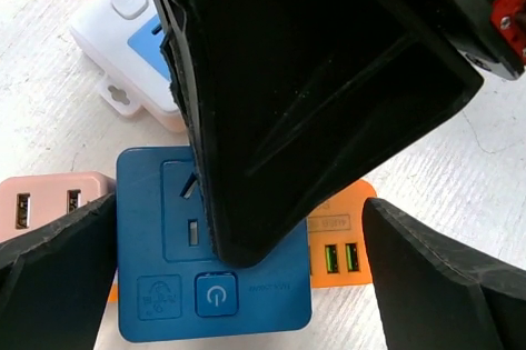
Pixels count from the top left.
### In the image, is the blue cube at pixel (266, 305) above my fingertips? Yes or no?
no

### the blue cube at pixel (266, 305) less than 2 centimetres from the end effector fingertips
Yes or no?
no

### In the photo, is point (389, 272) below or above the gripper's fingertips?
below

